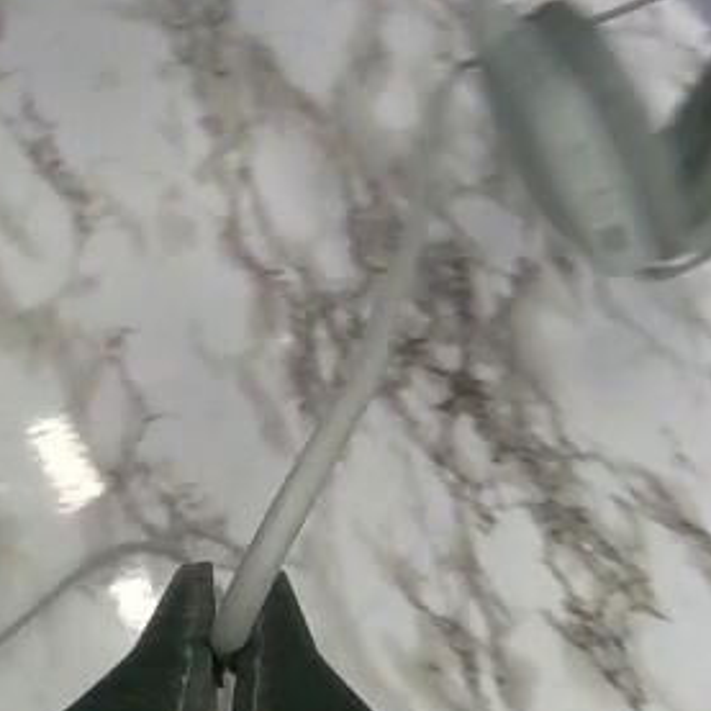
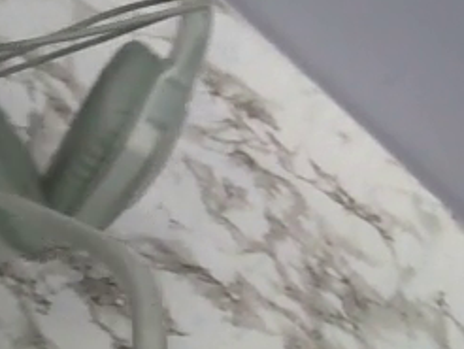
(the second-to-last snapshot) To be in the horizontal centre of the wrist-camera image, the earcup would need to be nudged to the left.
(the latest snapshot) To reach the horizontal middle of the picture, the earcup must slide right.
